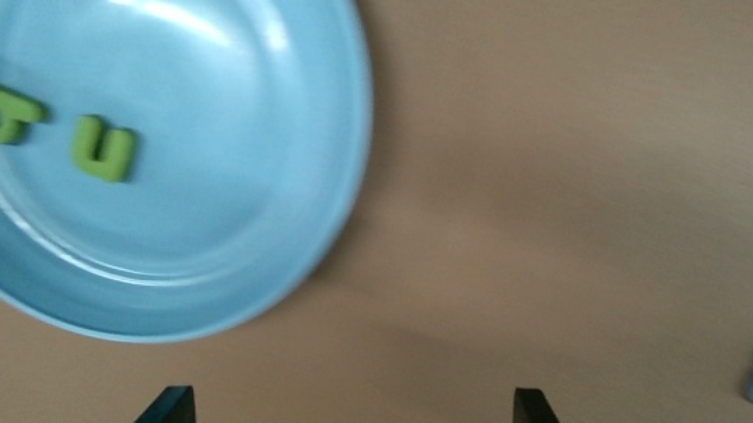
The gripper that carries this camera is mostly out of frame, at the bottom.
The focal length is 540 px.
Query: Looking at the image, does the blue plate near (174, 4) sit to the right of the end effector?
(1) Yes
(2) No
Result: 2
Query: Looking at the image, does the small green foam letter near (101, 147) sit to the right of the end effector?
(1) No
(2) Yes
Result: 1
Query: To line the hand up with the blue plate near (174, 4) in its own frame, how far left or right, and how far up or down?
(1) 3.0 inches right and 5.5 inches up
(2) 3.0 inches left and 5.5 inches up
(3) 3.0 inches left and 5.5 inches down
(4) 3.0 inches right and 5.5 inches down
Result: 2
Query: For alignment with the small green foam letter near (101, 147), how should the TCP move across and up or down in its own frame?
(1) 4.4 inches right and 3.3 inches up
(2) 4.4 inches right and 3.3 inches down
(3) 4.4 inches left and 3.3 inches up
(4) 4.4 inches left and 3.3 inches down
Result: 3
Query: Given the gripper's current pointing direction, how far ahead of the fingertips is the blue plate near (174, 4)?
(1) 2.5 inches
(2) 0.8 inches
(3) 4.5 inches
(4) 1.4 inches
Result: 1
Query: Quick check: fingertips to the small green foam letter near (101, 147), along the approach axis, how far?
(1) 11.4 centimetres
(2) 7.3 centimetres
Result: 2
